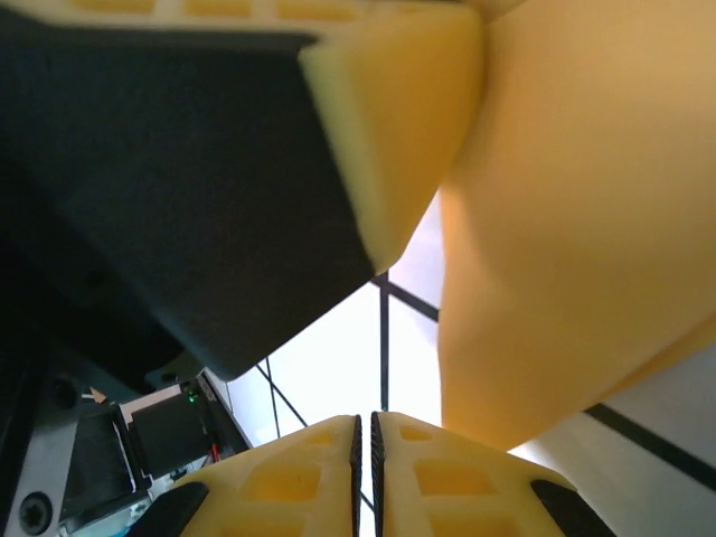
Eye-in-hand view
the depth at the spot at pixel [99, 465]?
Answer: 33.5 cm
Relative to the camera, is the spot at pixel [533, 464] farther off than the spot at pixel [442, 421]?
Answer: no
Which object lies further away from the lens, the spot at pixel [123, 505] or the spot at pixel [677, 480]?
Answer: the spot at pixel [123, 505]
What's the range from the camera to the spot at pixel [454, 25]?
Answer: 6.2 cm
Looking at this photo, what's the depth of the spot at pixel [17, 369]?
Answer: 6.4 cm
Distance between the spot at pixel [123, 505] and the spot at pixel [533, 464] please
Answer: 37.2 cm
